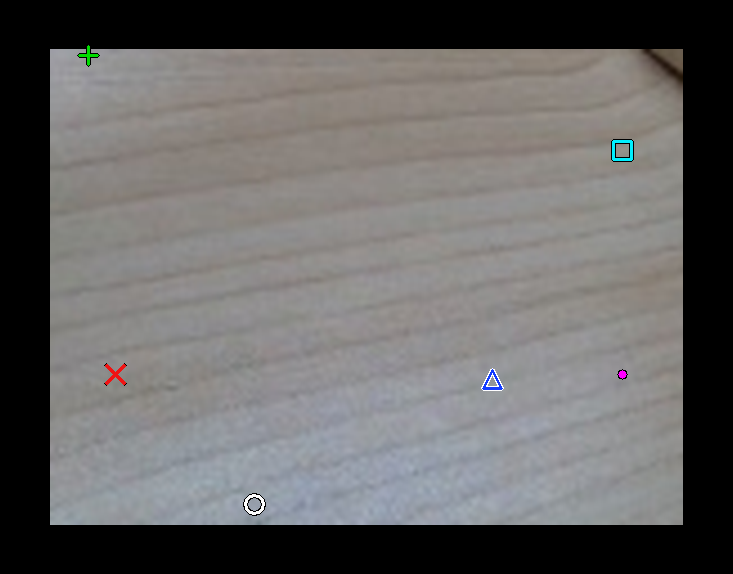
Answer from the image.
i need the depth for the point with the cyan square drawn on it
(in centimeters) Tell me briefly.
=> 19 cm or so.
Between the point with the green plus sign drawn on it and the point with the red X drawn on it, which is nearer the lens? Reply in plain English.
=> Should be the point with the red X drawn on it.
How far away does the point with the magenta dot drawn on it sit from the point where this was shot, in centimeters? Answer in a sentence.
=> The camera is 16 cm from the point with the magenta dot drawn on it.
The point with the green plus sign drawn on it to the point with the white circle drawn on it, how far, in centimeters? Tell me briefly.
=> ~8 cm
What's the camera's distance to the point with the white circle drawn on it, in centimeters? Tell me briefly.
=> Maybe 12 cm.
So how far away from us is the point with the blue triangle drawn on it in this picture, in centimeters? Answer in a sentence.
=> It's roughly 15 cm from the lens.
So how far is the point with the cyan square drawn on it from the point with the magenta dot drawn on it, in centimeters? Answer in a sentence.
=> They're about 5 cm apart.
